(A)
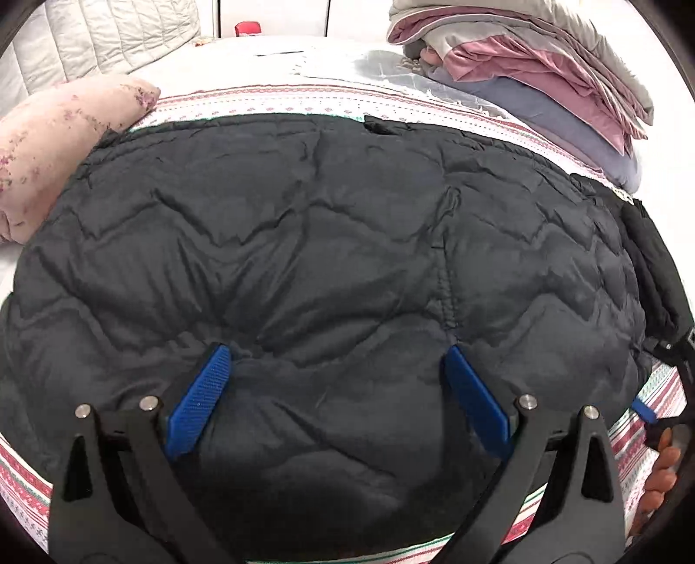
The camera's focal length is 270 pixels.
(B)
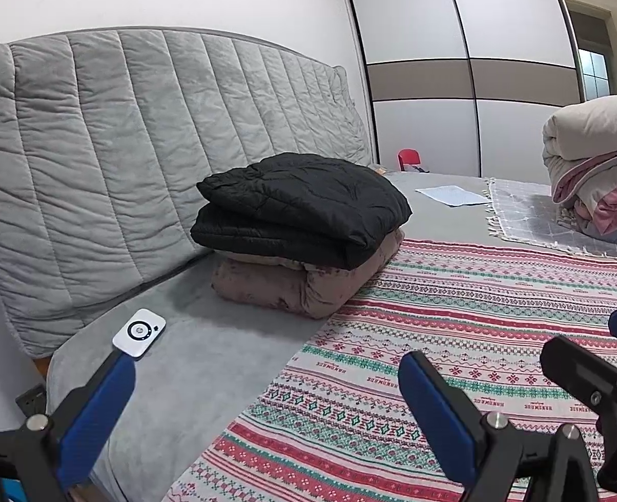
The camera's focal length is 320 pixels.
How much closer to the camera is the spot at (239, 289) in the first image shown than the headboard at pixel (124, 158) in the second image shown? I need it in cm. 38.4
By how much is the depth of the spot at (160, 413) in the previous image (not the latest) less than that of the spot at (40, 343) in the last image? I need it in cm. 30.6
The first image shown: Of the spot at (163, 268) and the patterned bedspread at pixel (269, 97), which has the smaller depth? spot at (163, 268)
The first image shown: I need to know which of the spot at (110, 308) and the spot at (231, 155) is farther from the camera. spot at (231, 155)
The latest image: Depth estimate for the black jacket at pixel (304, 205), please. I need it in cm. 43.0
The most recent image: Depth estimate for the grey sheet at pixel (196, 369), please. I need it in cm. 40.3
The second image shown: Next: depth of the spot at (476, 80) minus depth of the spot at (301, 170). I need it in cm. 118.0
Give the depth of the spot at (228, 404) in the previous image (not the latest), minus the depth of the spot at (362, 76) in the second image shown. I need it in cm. -192.7
